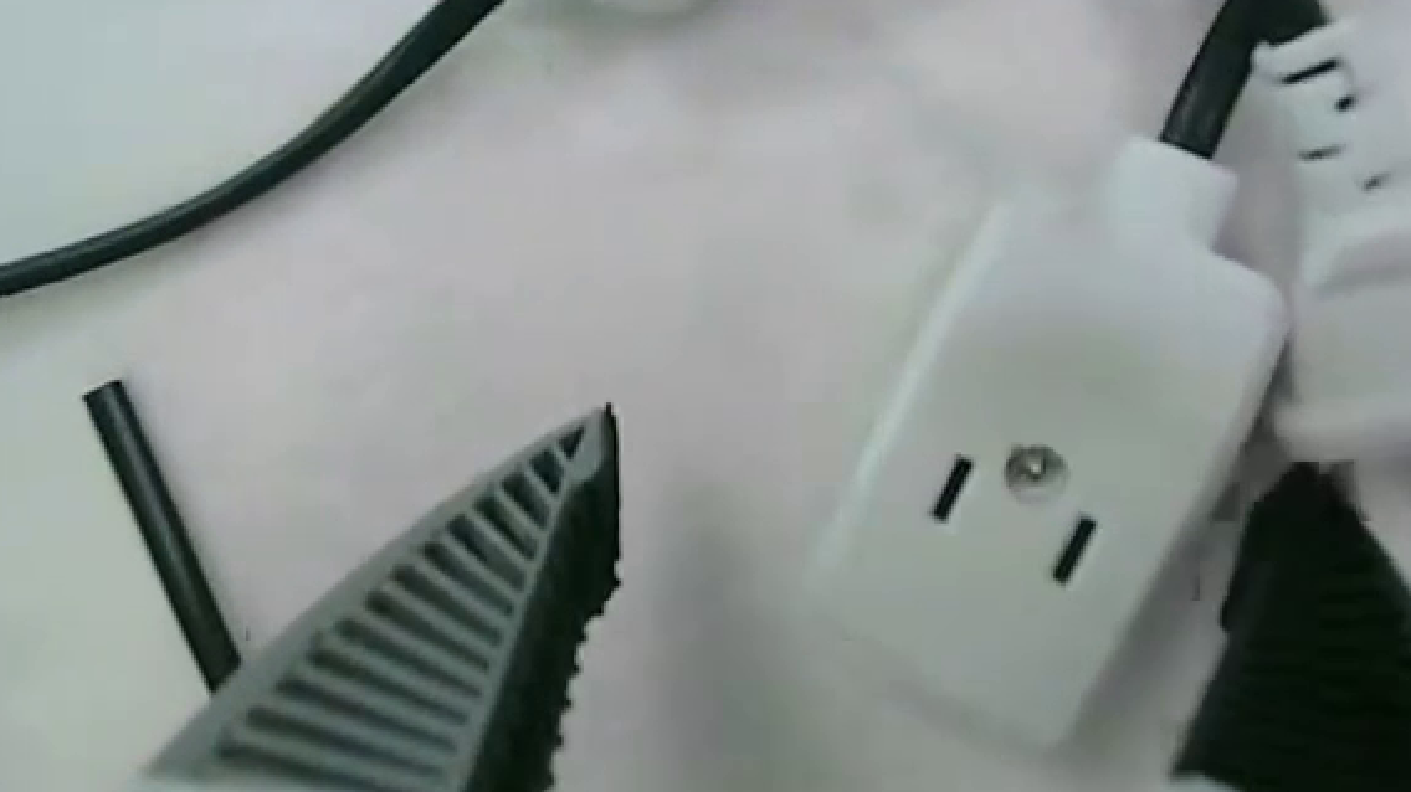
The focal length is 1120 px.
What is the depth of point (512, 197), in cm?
13.7
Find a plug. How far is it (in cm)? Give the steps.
Position in the image: (1382, 373)
Opposite edges: (1348, 22), (1386, 453)
Size in pixels = sqrt((1386 - 1348)**2 + (453 - 22)**2) = 433 px
Real size ~ 4.0 cm
Depth = focal length * real size / size in pixels = 1120 * 4.0 / 433 = 10.3 cm
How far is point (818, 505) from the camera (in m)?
0.13
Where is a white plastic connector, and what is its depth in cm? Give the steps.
Position in the image: (1061, 430)
Opposite edges: (930, 692), (1197, 159)
Size in pixels = sqrt((1197 - 930)**2 + (692 - 159)**2) = 596 px
Real size ~ 5.6 cm
Depth = focal length * real size / size in pixels = 1120 * 5.6 / 596 = 10.5 cm
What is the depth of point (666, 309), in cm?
13.3
